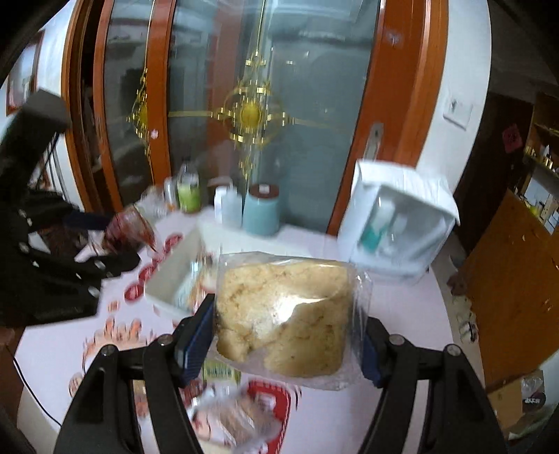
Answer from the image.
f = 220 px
If you stretched a string from the box at 174,275 straight to the pale yellow crumbly cake at 283,314, how long would it be? No need to be exact. Reply in plain English.
Answer:
roughly 433 millimetres
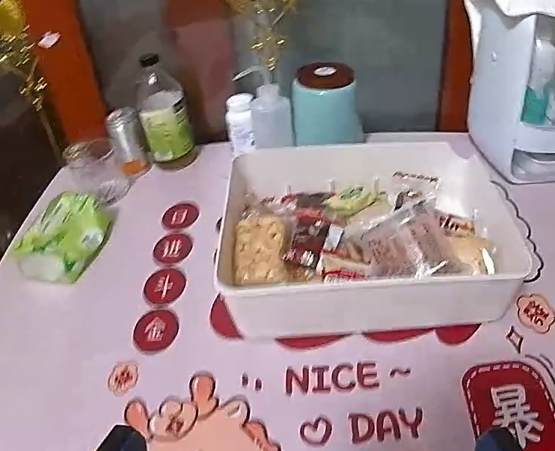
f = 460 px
If you stretched a string from the small white bottle at 237,122 straight to the tin at 125,138, how long would it be? No need to be exact. Reply in plain English.
Answer:
roughly 184 millimetres
